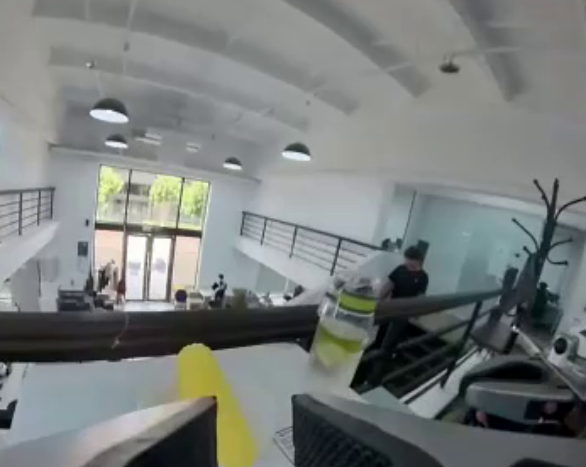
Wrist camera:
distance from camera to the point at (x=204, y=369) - 0.25 meters
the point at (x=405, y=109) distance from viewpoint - 4.41 meters
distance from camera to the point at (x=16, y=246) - 2.83 meters
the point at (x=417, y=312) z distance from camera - 0.96 meters
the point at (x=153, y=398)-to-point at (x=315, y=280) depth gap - 5.13 meters
